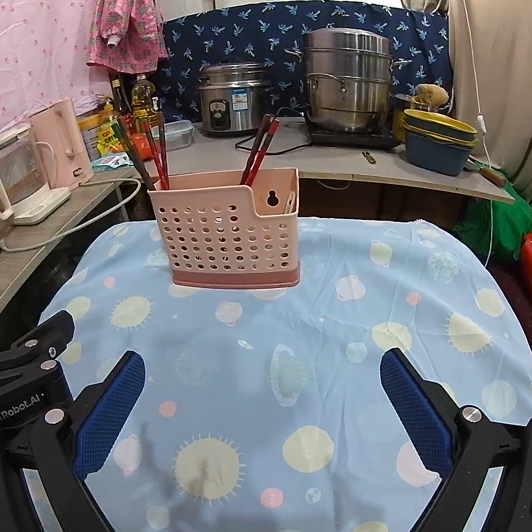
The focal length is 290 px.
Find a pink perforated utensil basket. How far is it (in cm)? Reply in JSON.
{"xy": [228, 234], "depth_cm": 35.1}
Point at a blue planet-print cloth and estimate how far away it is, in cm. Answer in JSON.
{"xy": [264, 447], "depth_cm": 23.2}
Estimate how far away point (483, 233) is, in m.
0.720
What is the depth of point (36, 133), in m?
0.490
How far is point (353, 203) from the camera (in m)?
0.788
